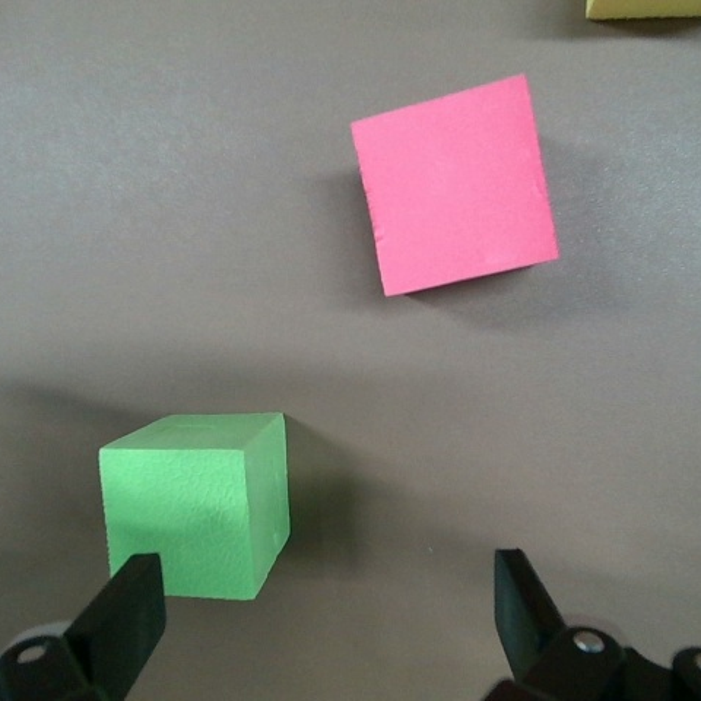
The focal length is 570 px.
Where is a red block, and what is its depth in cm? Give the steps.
Position in the image: (454, 183)
Edge pixels: (438, 99), (474, 277)
Span in pixels = √((474 - 438)² + (277 - 99)²) = 182 px
Actual span ≈ 5.9 cm
Distance = focal length × actual span / span in pixels = 570 × 5.9 / 182 = 18.5 cm
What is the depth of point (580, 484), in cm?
24.4
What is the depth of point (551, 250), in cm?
18.1
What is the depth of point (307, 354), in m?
0.260
